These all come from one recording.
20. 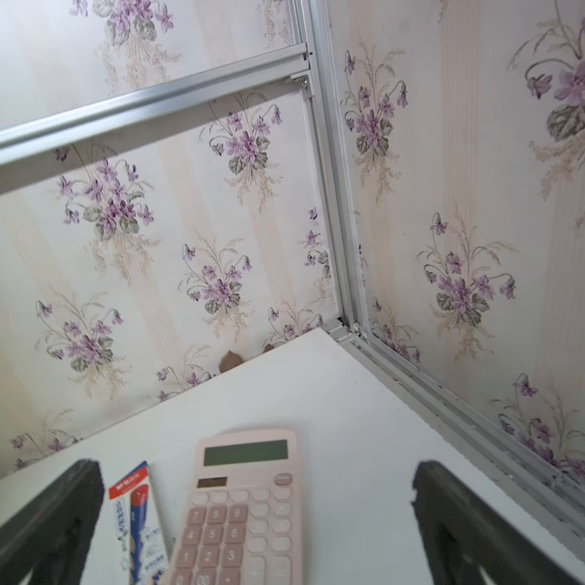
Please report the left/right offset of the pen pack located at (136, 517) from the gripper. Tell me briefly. Looks like 12.3 cm left.
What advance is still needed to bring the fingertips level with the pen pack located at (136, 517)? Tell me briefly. 14.8 cm from the fingertips.
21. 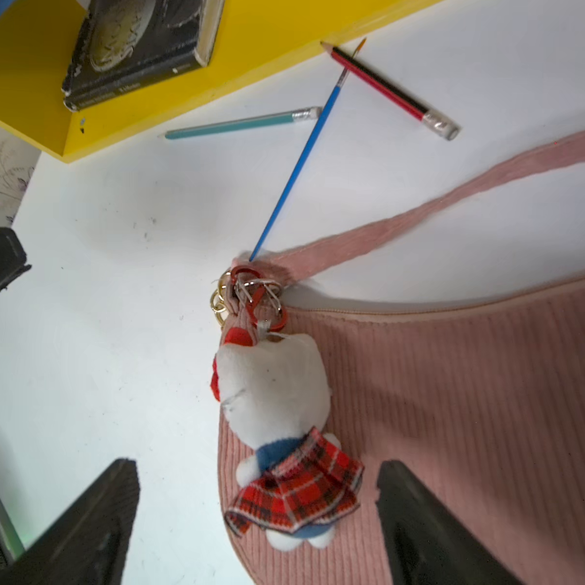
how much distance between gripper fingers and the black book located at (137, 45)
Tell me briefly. 38.2 cm, roughly.
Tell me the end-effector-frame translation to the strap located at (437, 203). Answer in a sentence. It's 9.9 cm right, 4.8 cm up and 11.6 cm forward.
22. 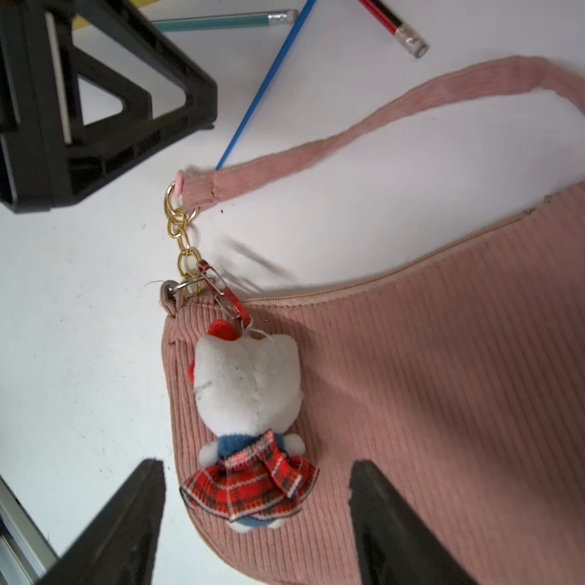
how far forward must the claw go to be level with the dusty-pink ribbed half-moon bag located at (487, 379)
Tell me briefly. 5.2 cm along the approach axis.
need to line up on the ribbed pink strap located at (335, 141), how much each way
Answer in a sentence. Move 5.0 cm right and 7.4 cm up to align with the ribbed pink strap located at (335, 141).
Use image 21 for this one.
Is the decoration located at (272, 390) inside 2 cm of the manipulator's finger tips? No.
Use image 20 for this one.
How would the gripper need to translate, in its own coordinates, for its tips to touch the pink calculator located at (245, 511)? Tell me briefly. Should be 0.6 cm left, 22.5 cm down and 12.8 cm forward.
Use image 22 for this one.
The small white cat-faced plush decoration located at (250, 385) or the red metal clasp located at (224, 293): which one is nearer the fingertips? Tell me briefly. The nearer one: the small white cat-faced plush decoration.
